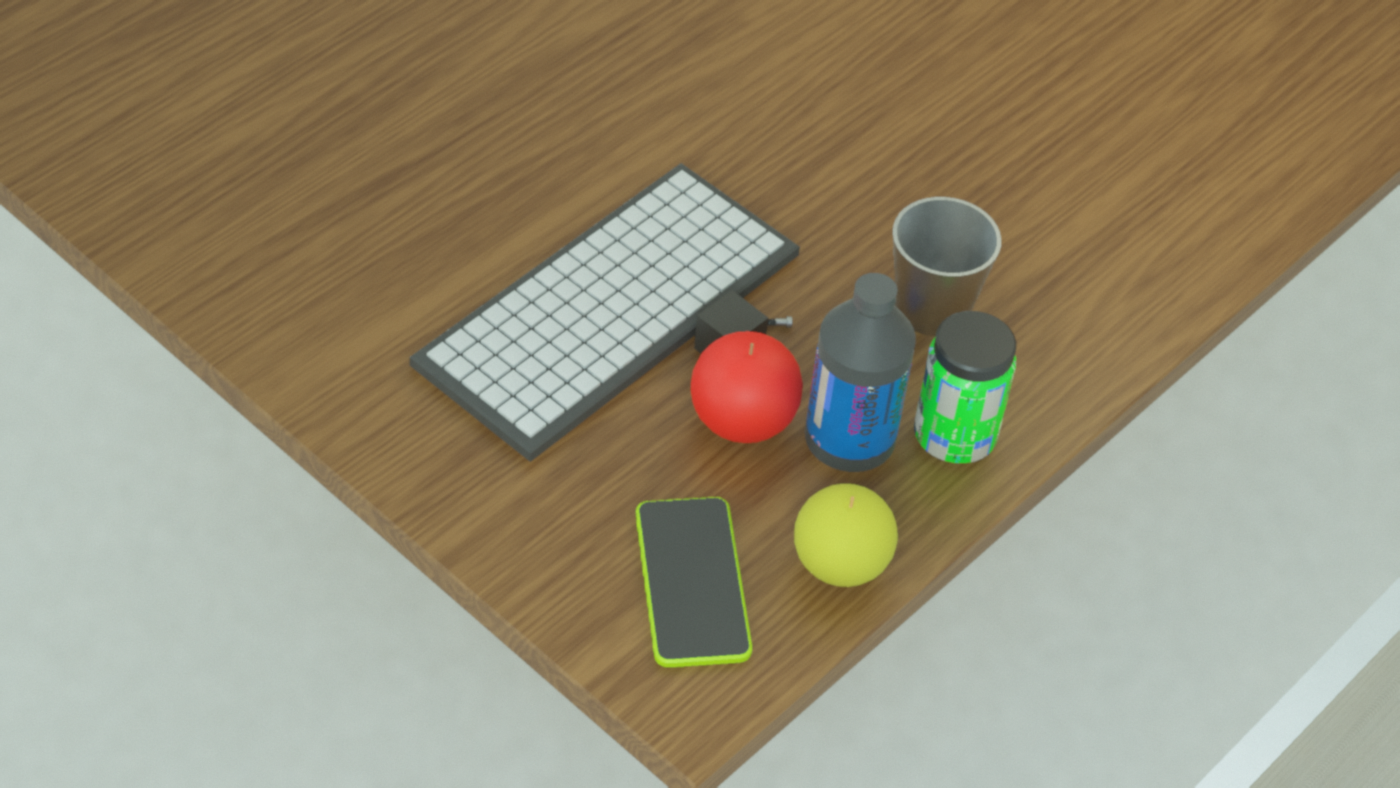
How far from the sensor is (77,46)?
2.076m

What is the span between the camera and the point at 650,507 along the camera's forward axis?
1792mm

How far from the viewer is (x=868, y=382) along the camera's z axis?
5.763ft

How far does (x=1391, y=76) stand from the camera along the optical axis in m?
2.157

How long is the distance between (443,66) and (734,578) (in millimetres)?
580

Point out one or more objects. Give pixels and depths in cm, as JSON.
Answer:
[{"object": "phone", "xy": [693, 582], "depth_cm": 175.2}, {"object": "keyboard", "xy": [601, 310], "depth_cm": 190.0}]

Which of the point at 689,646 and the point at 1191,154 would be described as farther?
the point at 1191,154

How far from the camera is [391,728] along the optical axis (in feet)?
7.855

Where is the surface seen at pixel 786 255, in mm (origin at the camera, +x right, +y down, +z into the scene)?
(69, -110, 1956)

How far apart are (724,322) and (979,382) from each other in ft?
0.694

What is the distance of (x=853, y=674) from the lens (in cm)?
246.8

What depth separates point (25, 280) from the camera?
8.968 ft

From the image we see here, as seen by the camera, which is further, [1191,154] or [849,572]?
[1191,154]

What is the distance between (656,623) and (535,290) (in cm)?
31.7

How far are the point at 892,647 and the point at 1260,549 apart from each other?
1.384 ft

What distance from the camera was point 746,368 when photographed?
1.795 metres

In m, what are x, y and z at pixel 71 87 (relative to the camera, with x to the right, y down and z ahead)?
(-0.521, -0.254, 2.044)
